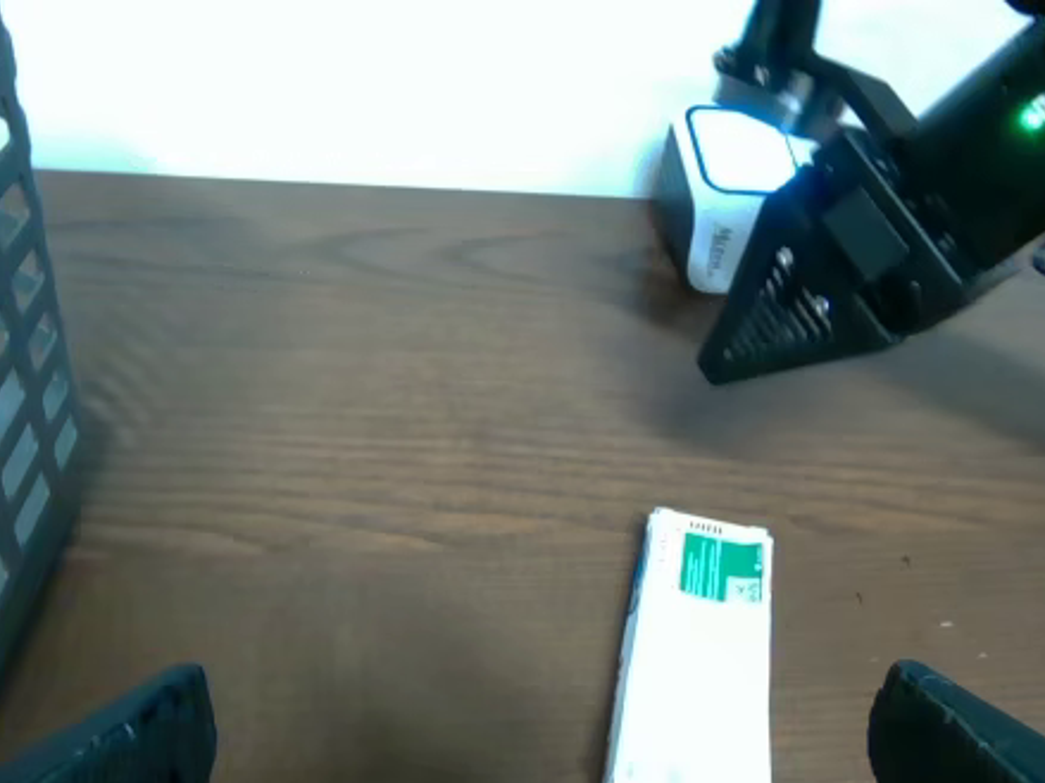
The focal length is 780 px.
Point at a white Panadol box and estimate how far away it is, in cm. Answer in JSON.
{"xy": [689, 760], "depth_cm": 25.4}
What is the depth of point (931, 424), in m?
0.444
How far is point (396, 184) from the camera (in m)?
0.586
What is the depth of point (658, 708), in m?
0.268
